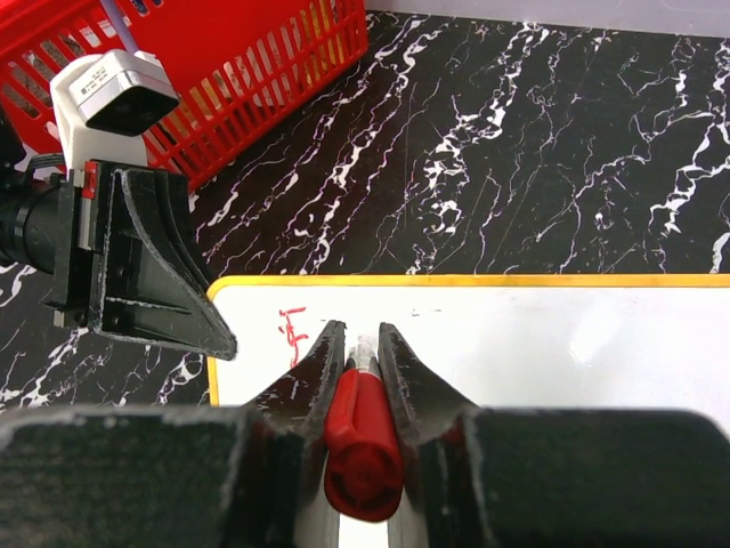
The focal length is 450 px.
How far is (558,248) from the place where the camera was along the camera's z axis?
1.279ft

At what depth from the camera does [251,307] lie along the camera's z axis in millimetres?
259

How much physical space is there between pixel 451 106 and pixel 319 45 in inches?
6.86

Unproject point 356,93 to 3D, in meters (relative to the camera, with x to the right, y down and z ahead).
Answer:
(-0.017, -0.236, 0.567)

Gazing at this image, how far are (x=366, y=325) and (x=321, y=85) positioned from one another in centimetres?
43.3

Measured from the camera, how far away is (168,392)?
398mm

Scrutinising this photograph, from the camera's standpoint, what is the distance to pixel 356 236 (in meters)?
0.445

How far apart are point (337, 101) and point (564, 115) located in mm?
271

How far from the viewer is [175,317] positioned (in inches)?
10.42

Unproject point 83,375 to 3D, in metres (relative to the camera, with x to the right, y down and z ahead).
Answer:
(-0.277, 0.093, 0.428)

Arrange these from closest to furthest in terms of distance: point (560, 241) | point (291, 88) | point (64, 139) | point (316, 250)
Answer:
1. point (64, 139)
2. point (560, 241)
3. point (316, 250)
4. point (291, 88)

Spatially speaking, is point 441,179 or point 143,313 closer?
point 143,313

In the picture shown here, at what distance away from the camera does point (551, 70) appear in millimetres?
513

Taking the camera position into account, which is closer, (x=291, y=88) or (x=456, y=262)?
(x=456, y=262)

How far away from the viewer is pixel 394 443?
73mm

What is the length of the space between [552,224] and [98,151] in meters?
0.356

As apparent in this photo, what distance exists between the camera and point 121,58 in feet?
0.767

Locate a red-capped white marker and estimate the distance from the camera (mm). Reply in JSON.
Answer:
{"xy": [363, 428], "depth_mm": 75}
